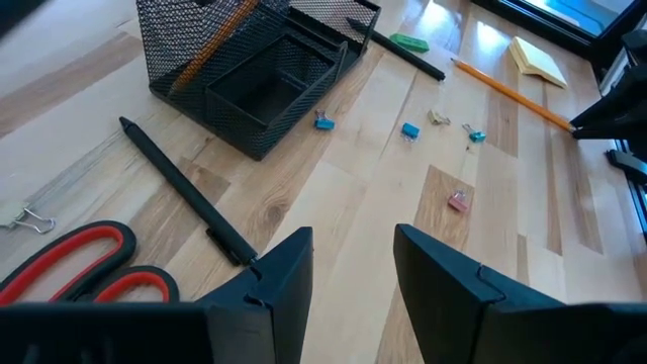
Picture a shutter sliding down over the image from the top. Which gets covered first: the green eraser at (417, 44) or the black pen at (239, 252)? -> the green eraser
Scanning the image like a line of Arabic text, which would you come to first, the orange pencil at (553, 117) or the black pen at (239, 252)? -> the orange pencil
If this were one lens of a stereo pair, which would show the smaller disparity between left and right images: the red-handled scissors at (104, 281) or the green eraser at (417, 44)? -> the green eraser
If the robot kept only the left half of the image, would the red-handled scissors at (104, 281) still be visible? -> yes
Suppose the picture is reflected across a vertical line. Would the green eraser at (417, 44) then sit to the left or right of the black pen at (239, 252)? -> left
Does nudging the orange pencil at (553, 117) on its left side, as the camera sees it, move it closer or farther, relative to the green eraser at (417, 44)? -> farther
